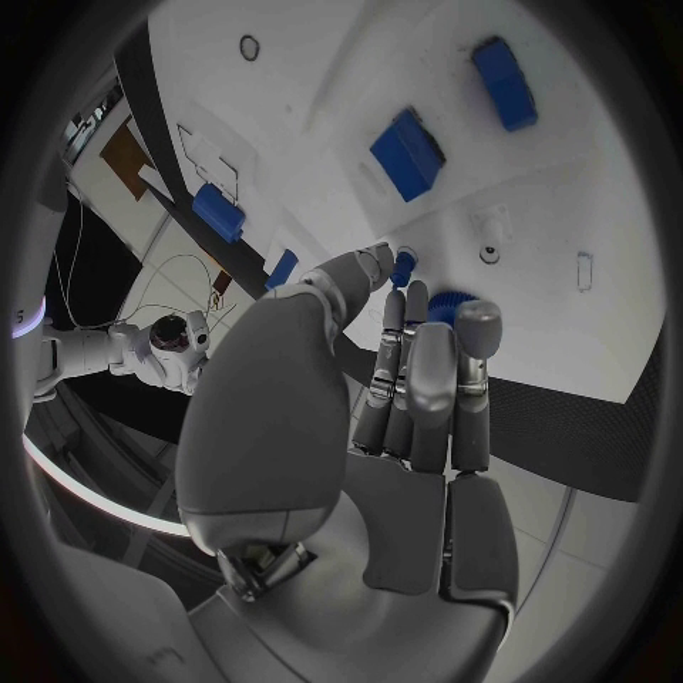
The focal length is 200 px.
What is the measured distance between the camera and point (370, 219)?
0.104 m

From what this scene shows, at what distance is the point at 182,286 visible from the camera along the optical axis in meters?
1.111

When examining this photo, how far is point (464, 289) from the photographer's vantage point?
11.0 cm

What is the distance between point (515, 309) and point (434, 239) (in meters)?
0.062

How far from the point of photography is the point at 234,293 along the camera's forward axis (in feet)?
4.355

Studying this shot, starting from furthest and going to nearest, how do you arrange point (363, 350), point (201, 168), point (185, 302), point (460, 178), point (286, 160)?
point (185, 302) → point (363, 350) → point (201, 168) → point (286, 160) → point (460, 178)

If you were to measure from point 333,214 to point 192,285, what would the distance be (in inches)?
60.92

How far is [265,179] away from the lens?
0.405ft

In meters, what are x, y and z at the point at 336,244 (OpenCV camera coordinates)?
(-0.006, -0.064, 0.146)

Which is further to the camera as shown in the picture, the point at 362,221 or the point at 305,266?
the point at 305,266

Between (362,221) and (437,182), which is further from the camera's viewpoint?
(362,221)

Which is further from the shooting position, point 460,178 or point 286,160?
point 286,160

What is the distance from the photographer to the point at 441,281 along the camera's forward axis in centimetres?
11.8

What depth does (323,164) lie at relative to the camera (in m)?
0.088

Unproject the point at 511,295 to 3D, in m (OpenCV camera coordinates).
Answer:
(0.097, -0.023, 0.087)

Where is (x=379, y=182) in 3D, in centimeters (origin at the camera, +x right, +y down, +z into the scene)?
(1.7, -6.2, 8.0)

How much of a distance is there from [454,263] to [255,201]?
0.573 ft

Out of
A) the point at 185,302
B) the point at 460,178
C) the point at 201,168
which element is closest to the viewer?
the point at 460,178

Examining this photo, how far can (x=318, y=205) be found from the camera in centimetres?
12.0

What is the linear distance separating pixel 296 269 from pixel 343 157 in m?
0.137

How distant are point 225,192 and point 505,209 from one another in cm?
22.4

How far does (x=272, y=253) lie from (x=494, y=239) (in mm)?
211

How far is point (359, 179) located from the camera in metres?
0.084
